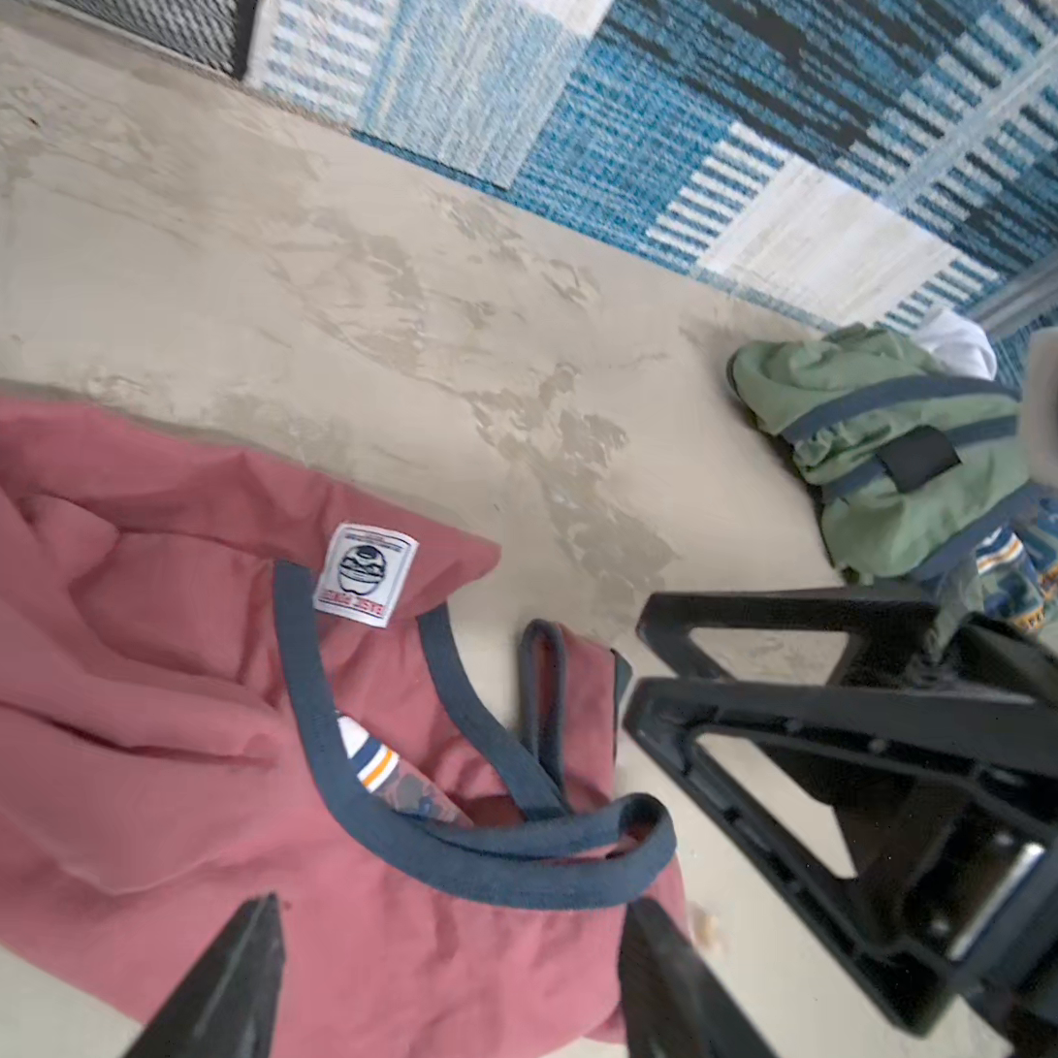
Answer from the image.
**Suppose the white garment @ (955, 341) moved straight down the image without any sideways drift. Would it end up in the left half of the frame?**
no

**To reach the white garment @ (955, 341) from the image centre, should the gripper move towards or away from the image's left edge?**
away from

